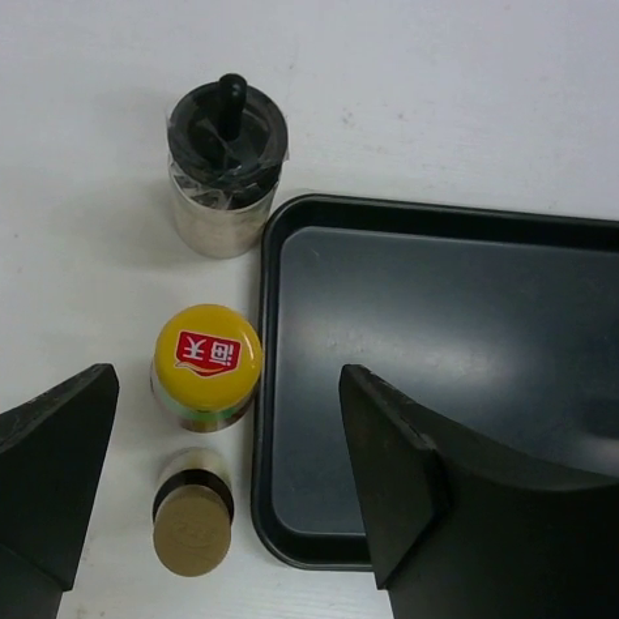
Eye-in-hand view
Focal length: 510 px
Query: How far is the fingertip position from the black cap? Give it in cm. Return JSON.
Result: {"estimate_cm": 14.2}
Query: What is the current distance between the fingertips and the yellow-capped bottle at (209, 353)? Give it in cm. Return JSON.
Result: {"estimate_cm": 1.0}
